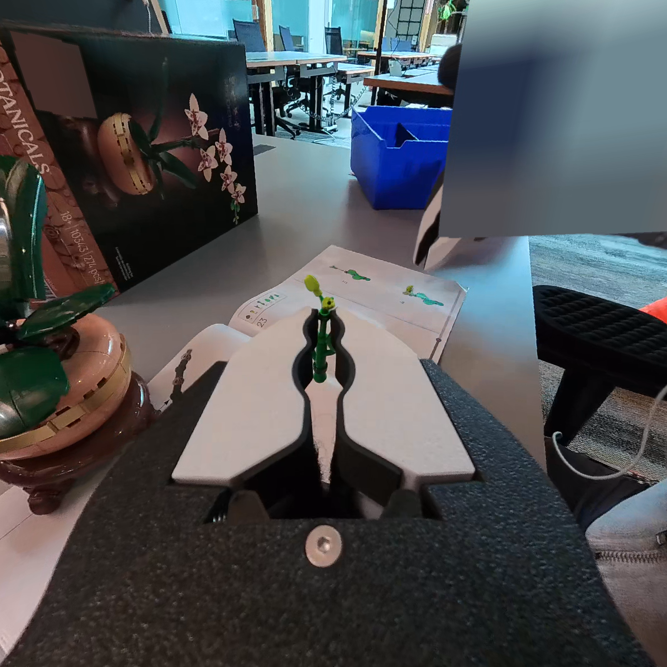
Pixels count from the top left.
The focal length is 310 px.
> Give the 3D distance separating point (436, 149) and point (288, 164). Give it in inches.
About 13.3 in
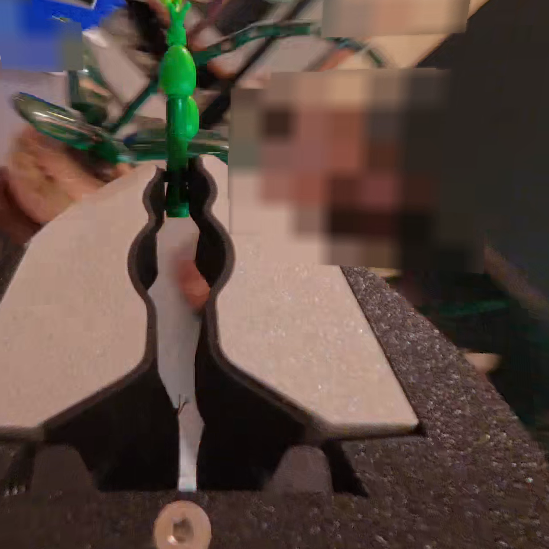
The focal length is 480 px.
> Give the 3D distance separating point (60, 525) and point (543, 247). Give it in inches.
About 18.5 in
